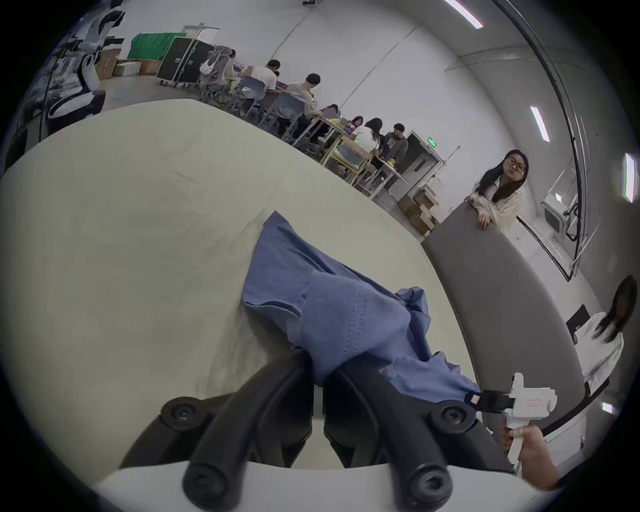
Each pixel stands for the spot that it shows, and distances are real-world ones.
Operator: How far would I have to move to get from pixel (449, 127) to pixel (247, 248) in a straight line? Use a full sentence.
Robot: The real-world distance between pixel (449, 127) and pixel (247, 248) is approximately 6.983 meters.
Operator: How far would I have to move to get from pixel (370, 110) to pixel (237, 140) in a straight line? Use a full sentence.
Robot: The real-world distance between pixel (370, 110) and pixel (237, 140) is approximately 5.427 meters.
Operator: How far would I have to move to get from pixel (225, 362) to pixel (434, 288) in a straight line? Use a full sentence.
Robot: The real-world distance between pixel (225, 362) and pixel (434, 288) is approximately 0.993 meters.
Operator: What's the z-distance of pixel (434, 288) from the camera? Use a full sentence.
Robot: Pixel (434, 288) is at a depth of 0.876 meters.
Operator: Camera distance of pixel (237, 140)? Use a full sentence.
Robot: Relative to the camera, pixel (237, 140) sits at a depth of 0.654 meters.
Operator: Along the viewing direction, how far away is pixel (449, 127)? Use a full sentence.
Robot: The image puts pixel (449, 127) at a depth of 4.130 meters.
